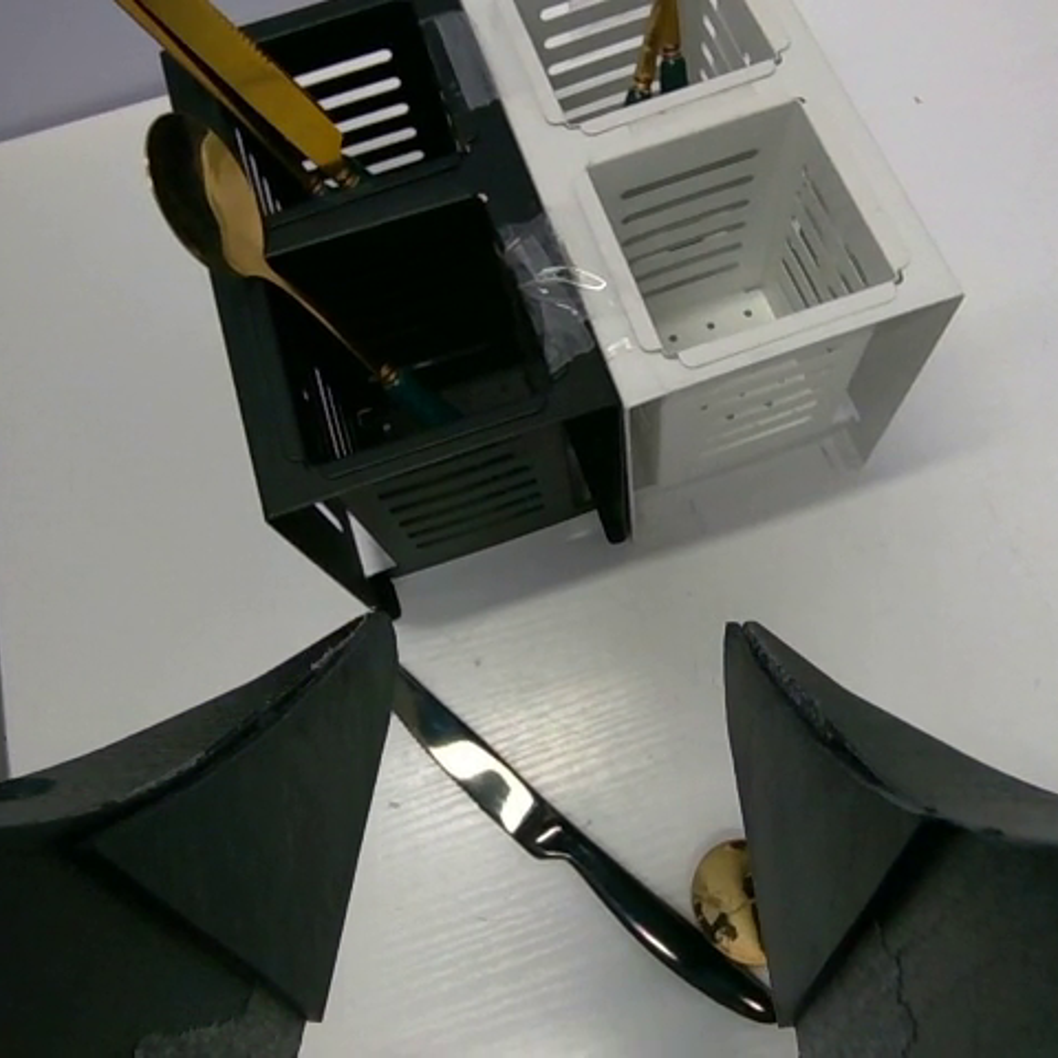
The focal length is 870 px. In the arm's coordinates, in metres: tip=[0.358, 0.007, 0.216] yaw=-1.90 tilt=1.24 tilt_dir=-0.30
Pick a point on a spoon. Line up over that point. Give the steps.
Spoon: at (203, 192)
Where the gripper would land: (613, 764)
Offset right in the picture ≈ -0.106 m
Offset up in the picture ≈ 0.134 m
Picture right, in the arm's axes = (cos(yaw), sin(yaw)) = (cos(-1.90), sin(-1.90)) = (-0.323, -0.946)
Picture up, in the arm's axes = (-sin(yaw), cos(yaw)) = (0.946, -0.323)
Move = offset right * picture right + offset up * picture up = -0.106 * (-0.323, -0.946) + 0.134 * (0.946, -0.323) = (0.161, 0.057) m
Goal = tip + move = (0.358, 0.007) + (0.161, 0.057) = (0.519, 0.064) m
Length of the move = sqrt(0.161^2 + 0.057^2) = 0.171 m
Lined up already (within 0.02 m)? 0.171 >= 0.02, so no
